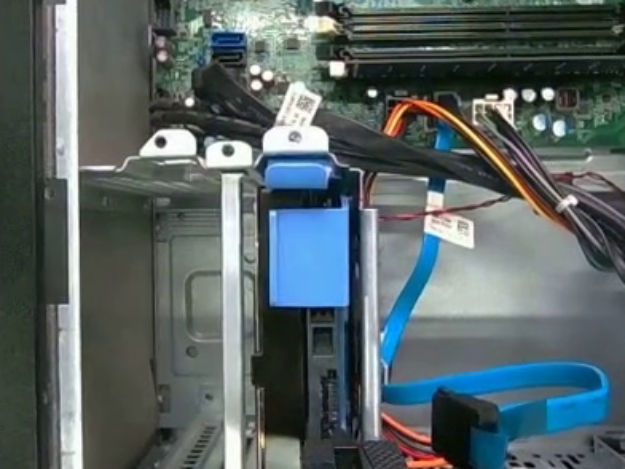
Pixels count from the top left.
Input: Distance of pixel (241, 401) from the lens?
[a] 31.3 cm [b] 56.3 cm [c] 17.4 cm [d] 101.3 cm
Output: c
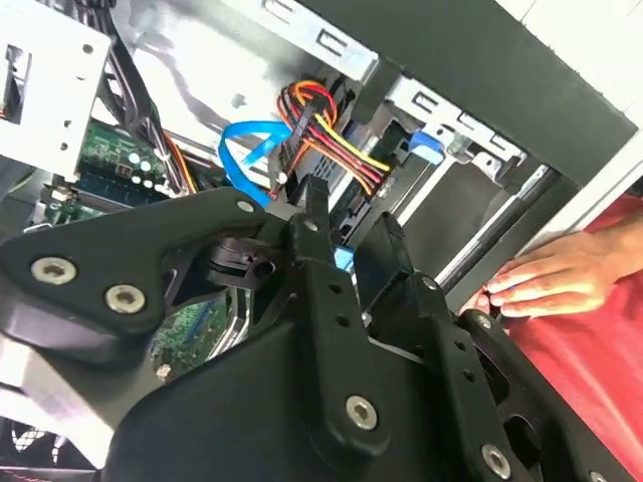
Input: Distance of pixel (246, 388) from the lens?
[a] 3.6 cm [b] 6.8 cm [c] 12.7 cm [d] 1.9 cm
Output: b
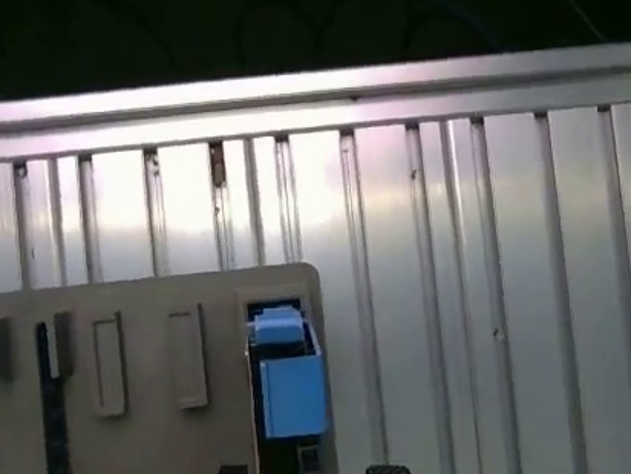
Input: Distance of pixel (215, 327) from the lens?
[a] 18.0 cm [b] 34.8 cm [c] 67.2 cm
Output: b
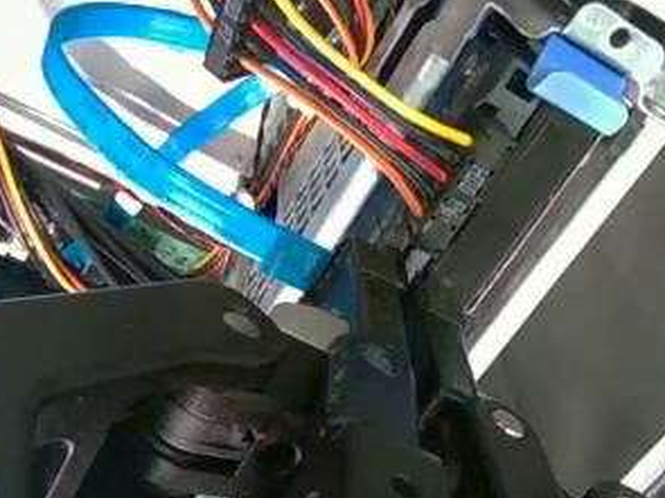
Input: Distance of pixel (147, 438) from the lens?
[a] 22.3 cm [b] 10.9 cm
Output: b
